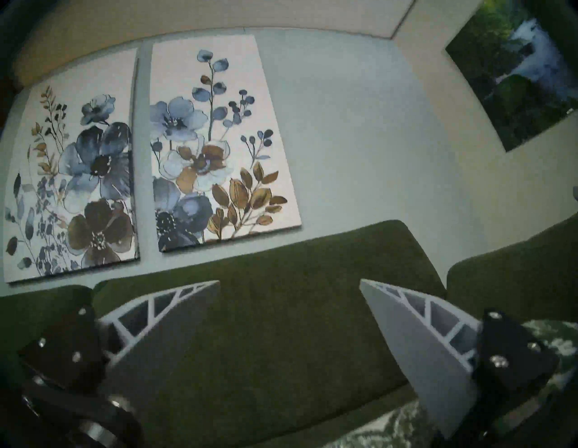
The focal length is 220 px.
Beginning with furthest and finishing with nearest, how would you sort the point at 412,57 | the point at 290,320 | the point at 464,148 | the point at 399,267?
1. the point at 412,57
2. the point at 464,148
3. the point at 399,267
4. the point at 290,320

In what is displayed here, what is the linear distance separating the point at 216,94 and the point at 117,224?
775mm

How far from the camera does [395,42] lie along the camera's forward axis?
5.101 ft

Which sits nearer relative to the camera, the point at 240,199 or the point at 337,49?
the point at 240,199

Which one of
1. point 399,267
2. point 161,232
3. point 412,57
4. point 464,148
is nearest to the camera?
point 399,267

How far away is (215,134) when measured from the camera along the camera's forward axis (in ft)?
3.30

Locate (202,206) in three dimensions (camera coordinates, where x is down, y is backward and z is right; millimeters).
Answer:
(-71, -919, -363)

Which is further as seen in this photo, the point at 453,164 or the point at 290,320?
the point at 453,164

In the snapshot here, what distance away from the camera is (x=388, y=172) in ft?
3.92

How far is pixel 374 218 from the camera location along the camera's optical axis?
110.2 centimetres

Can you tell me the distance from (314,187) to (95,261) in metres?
1.02

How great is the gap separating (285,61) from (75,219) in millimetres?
1395

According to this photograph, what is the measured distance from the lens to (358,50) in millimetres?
1423

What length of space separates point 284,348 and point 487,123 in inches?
63.66

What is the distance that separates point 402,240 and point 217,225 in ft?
2.32

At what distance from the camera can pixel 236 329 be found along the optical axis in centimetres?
47.0

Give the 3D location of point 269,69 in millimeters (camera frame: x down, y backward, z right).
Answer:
(-898, -1203, -104)

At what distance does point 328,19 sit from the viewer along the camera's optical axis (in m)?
1.35

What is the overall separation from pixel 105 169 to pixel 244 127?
669 mm

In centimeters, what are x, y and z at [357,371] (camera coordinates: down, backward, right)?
(32.2, -44.2, 15.1)

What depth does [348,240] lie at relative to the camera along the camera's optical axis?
66.1 centimetres

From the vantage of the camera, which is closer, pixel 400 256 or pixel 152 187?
pixel 400 256

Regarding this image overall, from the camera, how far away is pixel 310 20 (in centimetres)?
134.0
